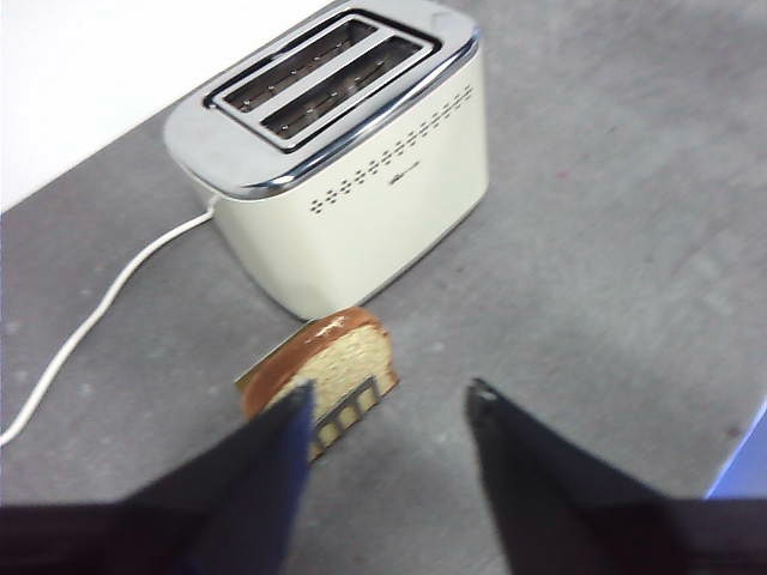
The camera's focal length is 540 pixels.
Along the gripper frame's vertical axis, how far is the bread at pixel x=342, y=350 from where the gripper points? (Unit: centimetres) 8.9 centimetres down.
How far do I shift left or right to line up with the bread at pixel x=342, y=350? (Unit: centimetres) 3.3 centimetres left.
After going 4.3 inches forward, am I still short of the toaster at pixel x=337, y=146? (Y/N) Y.
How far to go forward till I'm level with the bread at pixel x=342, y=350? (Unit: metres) 0.200 metres.
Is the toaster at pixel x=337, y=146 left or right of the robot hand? Left.
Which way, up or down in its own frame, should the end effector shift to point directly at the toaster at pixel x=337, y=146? Up.
